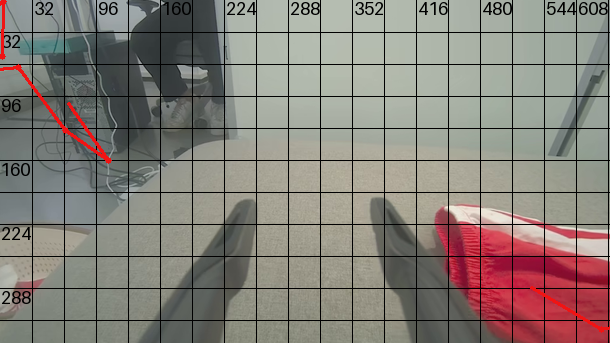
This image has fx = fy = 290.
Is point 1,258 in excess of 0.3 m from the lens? Yes.
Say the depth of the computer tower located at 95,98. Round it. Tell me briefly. The estimated depth of the computer tower located at 95,98 from the camera is 1.28 m.
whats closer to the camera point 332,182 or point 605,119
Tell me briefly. Of the two, point 332,182 and point 605,119, the one nearest the camera is point 332,182.
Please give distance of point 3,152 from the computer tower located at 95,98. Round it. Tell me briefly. From point 3,152 to the computer tower located at 95,98 it is 0.75 m.
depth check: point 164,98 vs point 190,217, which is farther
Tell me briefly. Of point 164,98 and point 190,217, the more distant from the viewpoint is point 164,98.
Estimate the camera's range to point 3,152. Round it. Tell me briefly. Point 3,152 has a depth from the camera of 1.51 m.
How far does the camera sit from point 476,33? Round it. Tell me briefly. Measured from the camera, point 476,33 is 0.74 m away.
